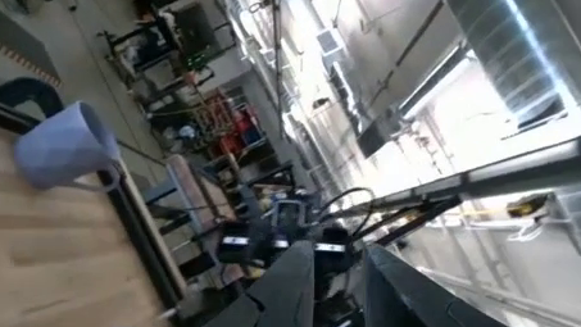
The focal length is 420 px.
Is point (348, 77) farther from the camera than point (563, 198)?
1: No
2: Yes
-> 2
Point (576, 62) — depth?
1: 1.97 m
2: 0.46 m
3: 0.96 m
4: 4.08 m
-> 1
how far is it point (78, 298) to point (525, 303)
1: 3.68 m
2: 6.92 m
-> 1
